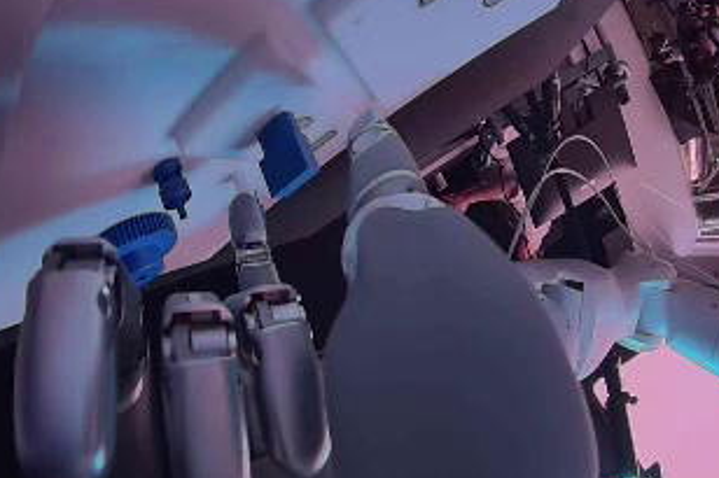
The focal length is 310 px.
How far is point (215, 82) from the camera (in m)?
0.101
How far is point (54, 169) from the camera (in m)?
0.081
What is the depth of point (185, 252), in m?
0.271
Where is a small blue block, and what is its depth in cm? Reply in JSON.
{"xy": [288, 159], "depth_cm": 13.2}
